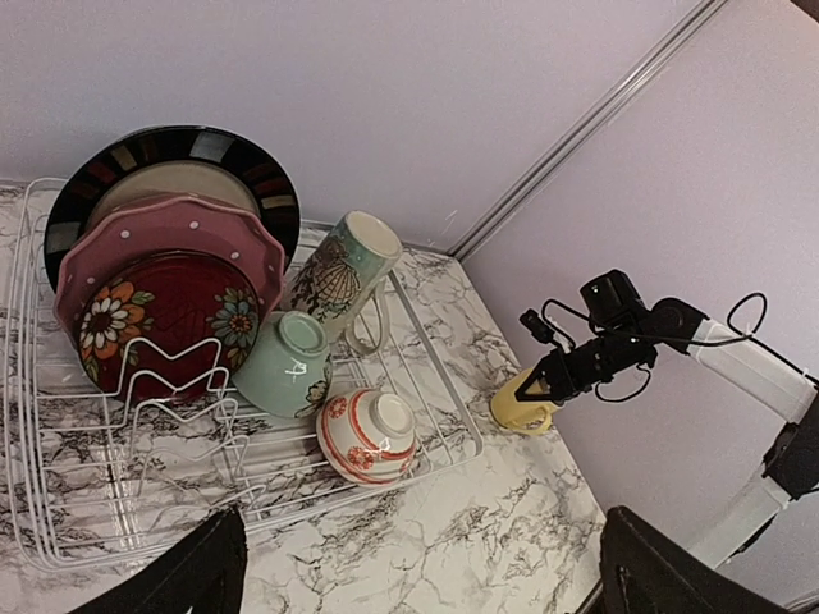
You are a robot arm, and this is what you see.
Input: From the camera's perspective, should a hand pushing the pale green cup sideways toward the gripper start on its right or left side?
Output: left
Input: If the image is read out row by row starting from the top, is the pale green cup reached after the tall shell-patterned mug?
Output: yes
